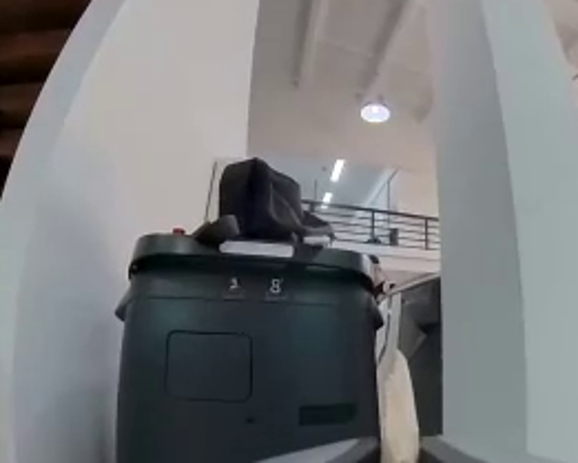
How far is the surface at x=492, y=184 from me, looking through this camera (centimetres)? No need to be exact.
Estimated at 44 centimetres.
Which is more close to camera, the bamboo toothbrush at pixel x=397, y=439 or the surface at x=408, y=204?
The bamboo toothbrush at pixel x=397, y=439 is closest.
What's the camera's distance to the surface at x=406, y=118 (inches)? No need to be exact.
Roughly 247 inches from the viewpoint.
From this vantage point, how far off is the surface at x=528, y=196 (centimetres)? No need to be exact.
The surface at x=528, y=196 sits about 39 centimetres away.
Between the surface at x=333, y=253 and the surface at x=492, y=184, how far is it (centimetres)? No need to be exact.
About 31 centimetres apart.
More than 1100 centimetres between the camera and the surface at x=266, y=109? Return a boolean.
False
